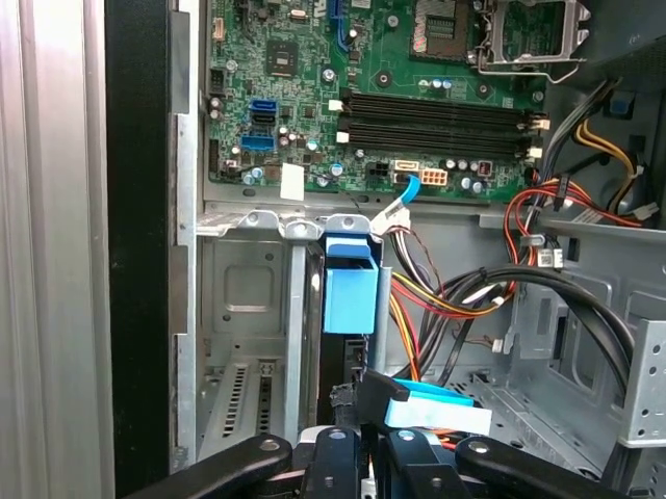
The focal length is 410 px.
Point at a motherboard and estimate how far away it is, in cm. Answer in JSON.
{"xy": [361, 93], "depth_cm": 29.2}
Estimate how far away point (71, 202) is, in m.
0.29
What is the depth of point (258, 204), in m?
0.30
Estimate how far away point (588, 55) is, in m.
0.28
